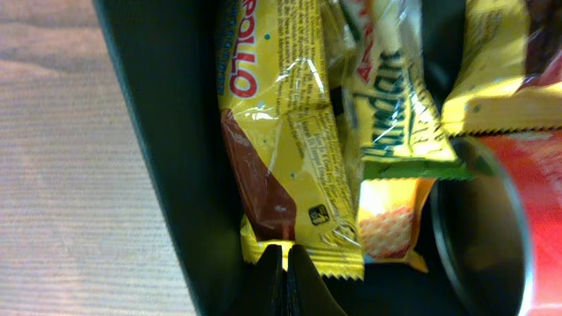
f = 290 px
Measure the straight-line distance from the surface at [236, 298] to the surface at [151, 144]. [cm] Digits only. 3.8
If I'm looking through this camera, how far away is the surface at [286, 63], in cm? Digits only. 8.9
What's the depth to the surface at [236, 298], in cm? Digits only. 6.0
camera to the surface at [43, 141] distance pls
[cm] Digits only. 15.4
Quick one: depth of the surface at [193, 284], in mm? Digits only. 76
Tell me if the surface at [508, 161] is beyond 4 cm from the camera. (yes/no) yes
